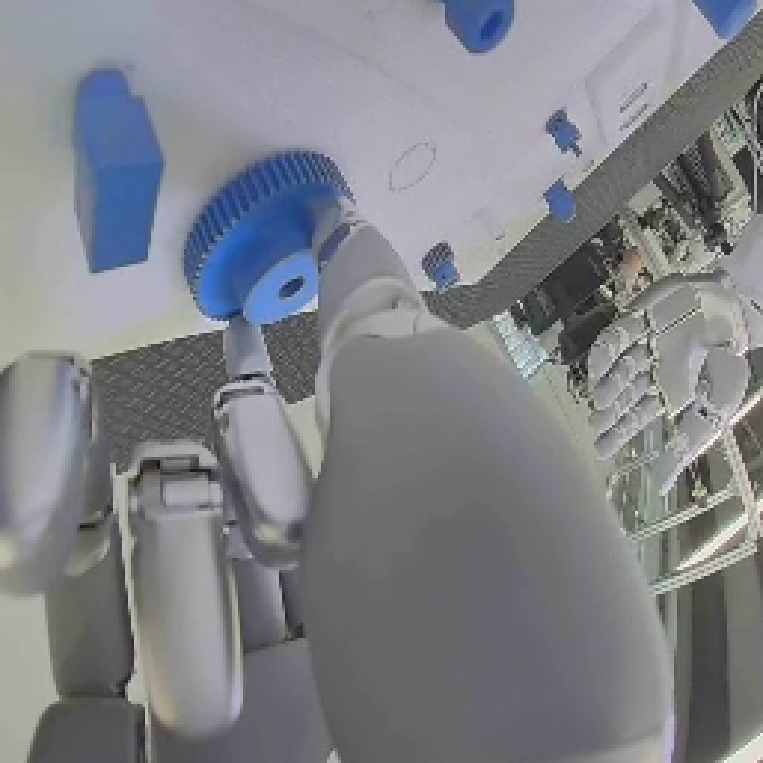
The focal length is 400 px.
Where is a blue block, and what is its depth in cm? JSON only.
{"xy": [114, 164], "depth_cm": 5.1}
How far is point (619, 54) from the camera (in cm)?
14.7
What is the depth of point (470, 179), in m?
0.19
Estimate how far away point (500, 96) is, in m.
0.14
